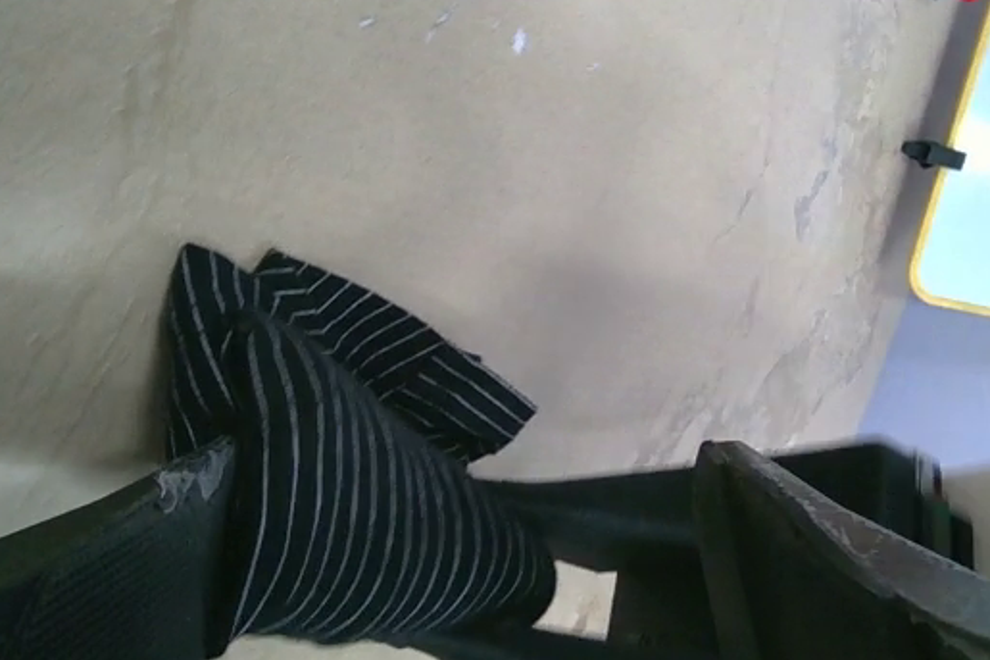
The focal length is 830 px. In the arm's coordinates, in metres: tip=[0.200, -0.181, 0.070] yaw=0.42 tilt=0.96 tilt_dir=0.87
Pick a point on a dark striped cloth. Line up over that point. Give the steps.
Dark striped cloth: at (383, 555)
Where the gripper would land: (366, 399)
Gap right in the picture: about -0.012 m, after correcting for the viewing angle (in raw pixels, the point is right of the landing spot)
Gap up in the picture: about -0.023 m
Picture right, in the arm's axes = (cos(yaw), sin(yaw)) = (cos(0.42), sin(0.42)) = (0.913, 0.408)
Picture up, in the arm's axes = (-sin(yaw), cos(yaw)) = (-0.408, 0.913)
Move = gap right * picture right + gap up * picture up = -0.012 * (0.913, 0.408) + (-0.023) * (-0.408, 0.913) = (-0.002, -0.026) m
Goal = tip + move = (0.200, -0.181) + (-0.002, -0.026) = (0.198, -0.207) m
Distance to move = sqrt((-0.002)^2 + (-0.026)^2) = 0.026 m
Lined up to begin with (within 0.02 m)? 0.026 >= 0.02, so no
